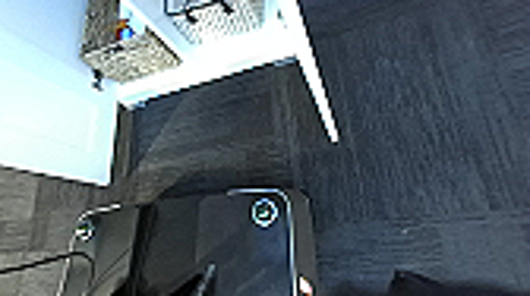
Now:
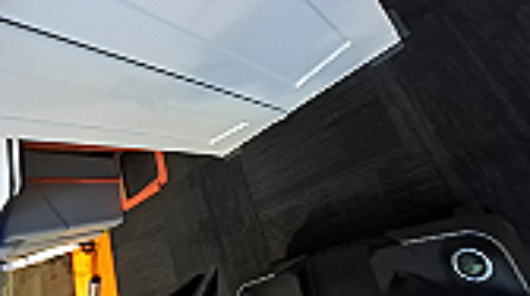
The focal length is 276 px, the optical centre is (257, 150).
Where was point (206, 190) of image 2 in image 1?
hidden
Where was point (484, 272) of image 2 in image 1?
[269, 217]
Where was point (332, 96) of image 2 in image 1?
[237, 80]
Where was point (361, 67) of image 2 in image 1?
[266, 64]
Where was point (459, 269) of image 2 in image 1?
[254, 213]
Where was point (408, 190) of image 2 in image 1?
[264, 172]
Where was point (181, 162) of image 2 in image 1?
hidden
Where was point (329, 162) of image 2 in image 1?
[214, 134]
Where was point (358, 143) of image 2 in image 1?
[241, 125]
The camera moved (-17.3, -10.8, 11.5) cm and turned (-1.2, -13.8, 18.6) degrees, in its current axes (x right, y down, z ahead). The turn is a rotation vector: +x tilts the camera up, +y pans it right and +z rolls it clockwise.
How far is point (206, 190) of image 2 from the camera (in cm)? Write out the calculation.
Match in image 1: hidden, so can't triangulate
Depth by eye ≈ 130.2 cm
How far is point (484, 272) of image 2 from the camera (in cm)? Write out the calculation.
Match in image 1: (269, 217)
Lens distortion: small
Without the rotation = (269, 217) rotated by (1.2, 13.8, -18.6) degrees = (357, 195)
Shift in x = 357 − 484 = -127 px
Pixels from centre = 357 − 257 = 100 px
Depth = (focal length × move right − pixels from centre × move ahead) / shift = (276 × (-17.3) − 100 × 11.5) / (-127) = (-4774.8 − 1150) / (-127) = -5924.8 / (-127) = 46.7 cm
